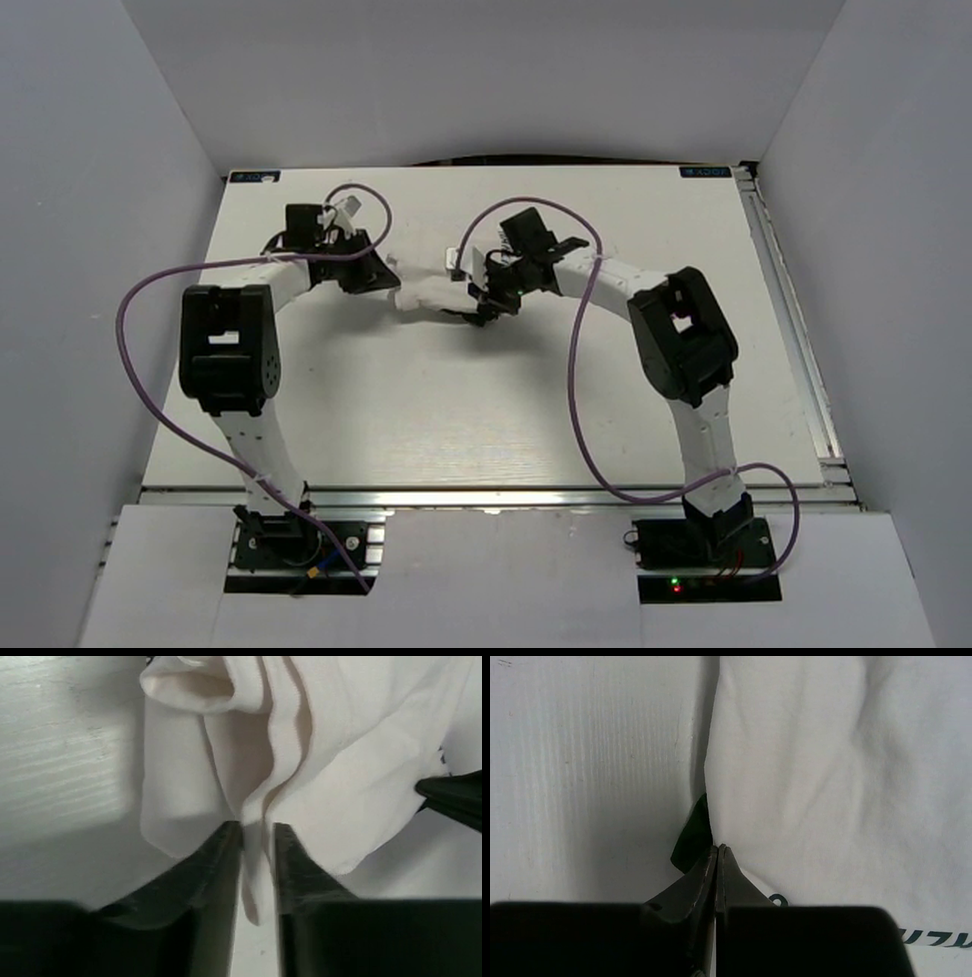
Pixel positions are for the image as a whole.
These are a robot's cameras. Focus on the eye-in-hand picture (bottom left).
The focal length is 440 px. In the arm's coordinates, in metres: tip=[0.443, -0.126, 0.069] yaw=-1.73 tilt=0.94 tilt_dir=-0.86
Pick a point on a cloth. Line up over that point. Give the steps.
Cloth: at (346, 680)
Where the gripper would land: (179, 803)
Gap right in the picture ≈ 0.028 m
Gap up in the picture ≈ 0.051 m
Picture right, in the arm's axes = (cos(yaw), sin(yaw)) = (cos(-1.73), sin(-1.73)) = (-0.159, -0.987)
Picture up, in the arm's axes = (-sin(yaw), cos(yaw)) = (0.987, -0.159)
Move = gap right × picture right + gap up × picture up = 0.028 × (-0.159, -0.987) + 0.051 × (0.987, -0.159) = (0.046, -0.036) m
New position = tip + move = (0.443, -0.126) + (0.046, -0.036) = (0.489, -0.162) m
Distance to move = √(0.046² + (-0.036)²) = 0.058 m
Lined up to begin with (within 0.02 m)? 0.058 ≥ 0.02, so no
